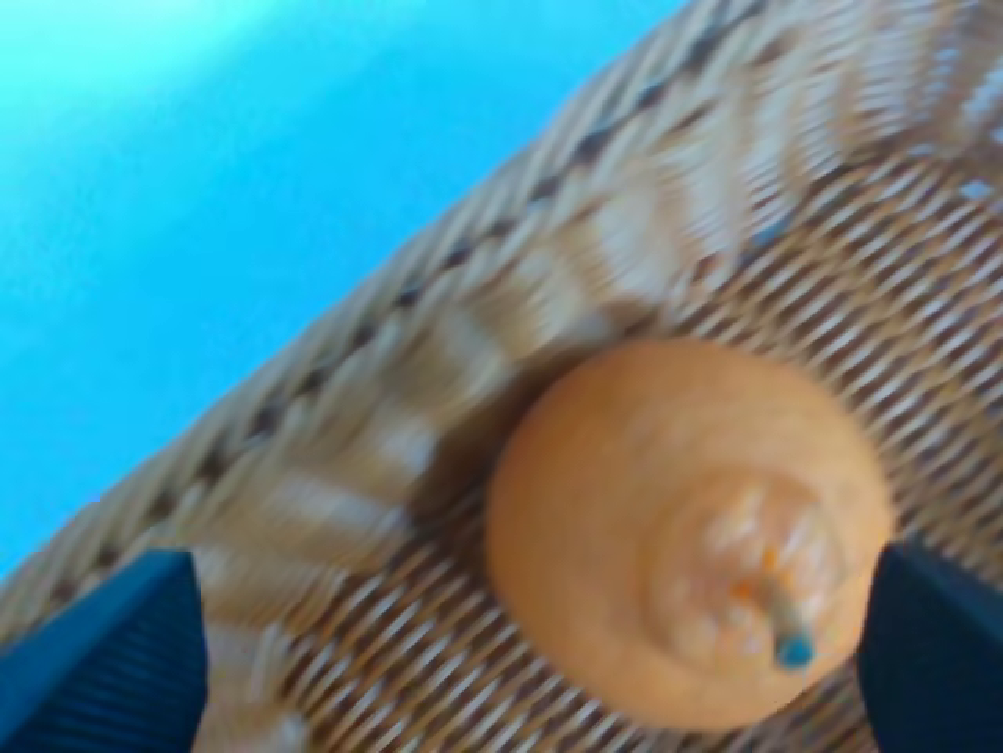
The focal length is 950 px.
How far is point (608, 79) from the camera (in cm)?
16.7
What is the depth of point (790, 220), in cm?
24.7
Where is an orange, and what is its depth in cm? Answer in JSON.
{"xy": [674, 534], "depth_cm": 17.1}
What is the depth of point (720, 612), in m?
0.167
